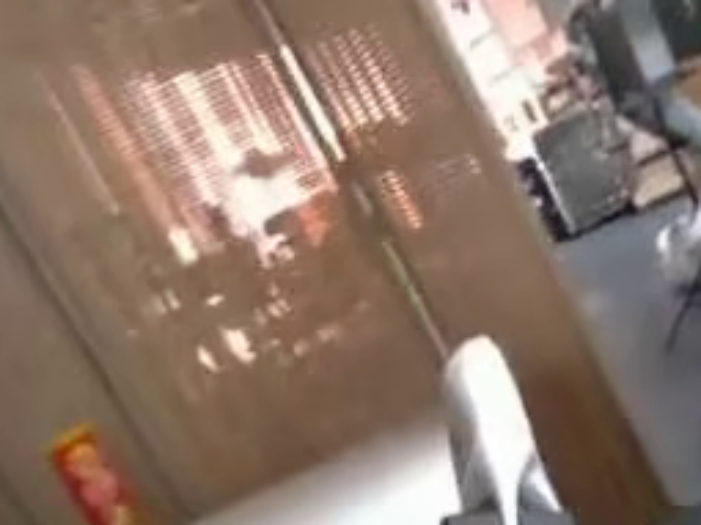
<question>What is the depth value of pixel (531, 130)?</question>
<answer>6.4m</answer>
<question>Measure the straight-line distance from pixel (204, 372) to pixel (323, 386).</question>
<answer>0.2m</answer>
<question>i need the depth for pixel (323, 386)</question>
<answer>1.4m</answer>
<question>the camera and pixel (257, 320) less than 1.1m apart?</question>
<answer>no</answer>
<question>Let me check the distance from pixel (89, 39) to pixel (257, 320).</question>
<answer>0.5m</answer>
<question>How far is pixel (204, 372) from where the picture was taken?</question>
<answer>1.4m</answer>
